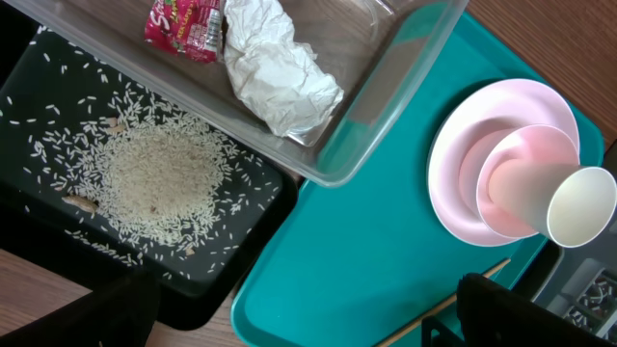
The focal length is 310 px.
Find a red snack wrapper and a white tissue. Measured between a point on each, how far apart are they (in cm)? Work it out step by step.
Red snack wrapper: at (183, 25), depth ≈ 25.7 cm
White tissue: at (292, 94), depth ≈ 25.8 cm
Gap in the image plane ≈ 10.7 cm
Depth gap = 25.8 - 25.7 = 0.1 cm
Distance = √(gap in the image plane² + depth gap²) = √(10.7² + 0.1²) = 10.7 cm
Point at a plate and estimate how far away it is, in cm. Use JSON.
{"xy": [517, 102], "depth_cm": 32.9}
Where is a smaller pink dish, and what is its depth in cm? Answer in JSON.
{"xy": [538, 144], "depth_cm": 33.2}
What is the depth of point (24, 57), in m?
0.256
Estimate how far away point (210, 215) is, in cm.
31.6
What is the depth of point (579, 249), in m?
0.356
